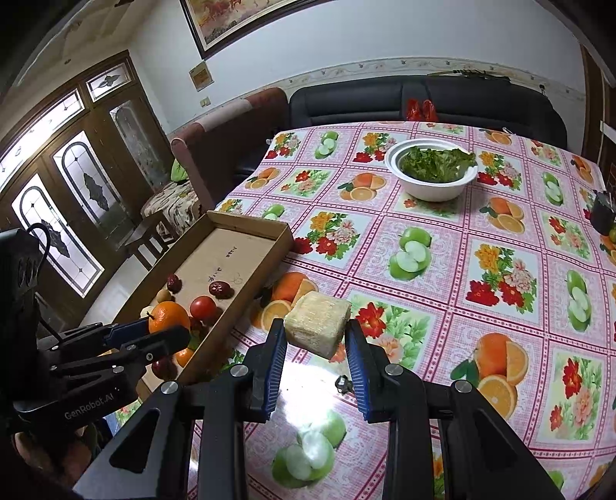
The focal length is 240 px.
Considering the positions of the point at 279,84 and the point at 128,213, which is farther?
the point at 128,213

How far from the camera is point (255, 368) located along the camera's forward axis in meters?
0.081

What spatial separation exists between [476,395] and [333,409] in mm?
154

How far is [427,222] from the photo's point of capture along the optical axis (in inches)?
11.82

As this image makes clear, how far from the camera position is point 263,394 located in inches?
2.76

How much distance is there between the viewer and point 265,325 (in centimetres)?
26.6

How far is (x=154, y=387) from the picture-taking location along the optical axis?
0.751 ft

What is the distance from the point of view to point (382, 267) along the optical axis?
277 mm

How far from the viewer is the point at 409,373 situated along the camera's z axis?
77mm

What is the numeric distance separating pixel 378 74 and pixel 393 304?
1672mm

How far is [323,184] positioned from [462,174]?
0.830 feet

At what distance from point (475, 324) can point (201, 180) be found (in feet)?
4.850

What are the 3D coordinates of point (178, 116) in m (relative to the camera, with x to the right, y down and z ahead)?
(-1.747, -1.909, 2.226)

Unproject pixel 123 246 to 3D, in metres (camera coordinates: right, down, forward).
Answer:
(-2.500, -0.245, 2.359)

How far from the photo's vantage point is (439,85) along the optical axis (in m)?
0.913

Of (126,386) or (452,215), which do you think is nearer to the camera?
(126,386)

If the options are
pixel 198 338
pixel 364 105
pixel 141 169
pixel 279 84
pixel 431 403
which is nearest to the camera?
pixel 431 403

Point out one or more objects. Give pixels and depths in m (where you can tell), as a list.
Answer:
- dark cup (602, 215)
- tray (246, 225): 0.374 m
- small dark scrap (342, 382): 0.200 m
- pale yellow cut fruit chunk (317, 327): 0.110 m
